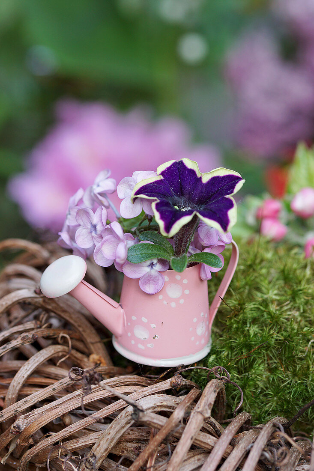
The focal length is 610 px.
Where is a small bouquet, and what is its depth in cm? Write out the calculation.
Location: (154, 221)
Edge pixels: (60, 235), (235, 210)
Apparent size = √((235 - 60)² + (235 - 210)²) = 177 px
Actual size ≈ 8.1 cm
Distance from the camera = focal length · actual size / apparent size = 610 · 8.1 / 177 = 27.9 cm
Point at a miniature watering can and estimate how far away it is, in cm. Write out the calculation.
Location: (146, 313)
Edge pixels: (40, 285), (211, 324)
Apparent size = √((211 - 40)² + (324 - 285)²) = 175 px
Actual size ≈ 8.3 cm
Distance from the camera = focal length · actual size / apparent size = 610 · 8.3 / 175 = 28.9 cm
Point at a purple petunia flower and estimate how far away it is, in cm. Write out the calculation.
Location: (190, 195)
Edge pixels: (132, 193), (234, 200)
Apparent size = √((234 - 132)² + (200 - 193)²) = 102 px
Actual size ≈ 4.6 cm
Distance from the camera = focal length · actual size / apparent size = 610 · 4.6 / 102 = 27.5 cm
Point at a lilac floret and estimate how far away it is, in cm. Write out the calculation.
Location: (113, 246)
Edge pixels: (106, 266), (121, 226)
Apparent size = √((121 - 106)² + (266 - 226)²) = 43 px
Actual size ≈ 1.9 cm
Distance from the camera = focal length · actual size / apparent size = 610 · 1.9 / 43 = 27.0 cm
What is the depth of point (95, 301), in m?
0.289
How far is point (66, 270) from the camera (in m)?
0.278
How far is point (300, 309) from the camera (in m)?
0.312
